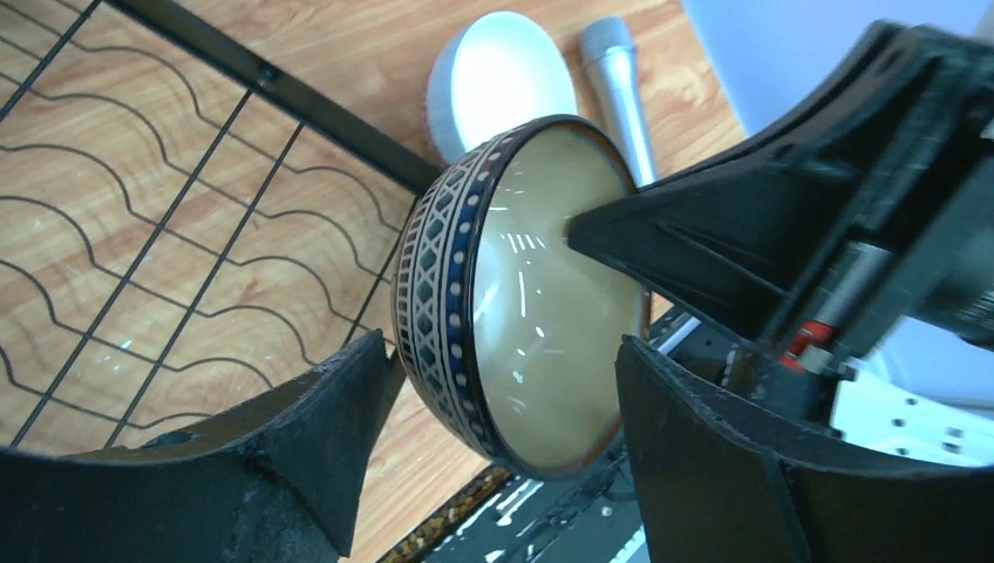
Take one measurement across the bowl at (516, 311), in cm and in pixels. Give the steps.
Physical size ≈ 10.1 cm
Edge pixels: (500, 135), (542, 477)
Size in pixels = √((542 - 500)² + (477 - 135)²) = 345 px
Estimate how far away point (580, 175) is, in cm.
18.0
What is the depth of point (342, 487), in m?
0.10
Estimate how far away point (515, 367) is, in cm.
18.6
